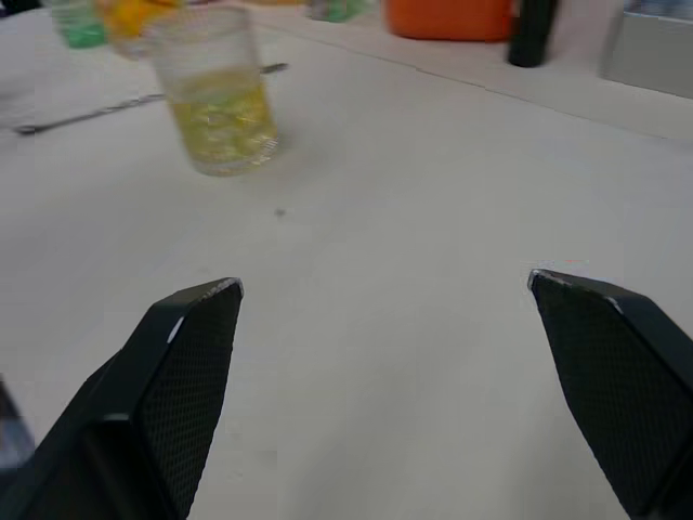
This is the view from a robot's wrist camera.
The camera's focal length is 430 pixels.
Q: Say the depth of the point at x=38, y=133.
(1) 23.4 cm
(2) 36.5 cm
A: 2
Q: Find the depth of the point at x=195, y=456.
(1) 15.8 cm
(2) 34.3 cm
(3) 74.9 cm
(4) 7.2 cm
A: 4
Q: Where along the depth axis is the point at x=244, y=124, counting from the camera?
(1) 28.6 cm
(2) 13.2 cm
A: 1
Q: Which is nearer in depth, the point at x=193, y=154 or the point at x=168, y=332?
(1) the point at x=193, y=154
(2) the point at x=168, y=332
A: 2
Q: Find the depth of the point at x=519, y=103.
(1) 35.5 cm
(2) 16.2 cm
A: 1
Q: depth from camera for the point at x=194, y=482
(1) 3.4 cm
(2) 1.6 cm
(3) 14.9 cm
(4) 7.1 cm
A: 4
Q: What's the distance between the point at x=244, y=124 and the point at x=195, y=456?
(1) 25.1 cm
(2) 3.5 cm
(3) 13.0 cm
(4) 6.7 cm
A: 1
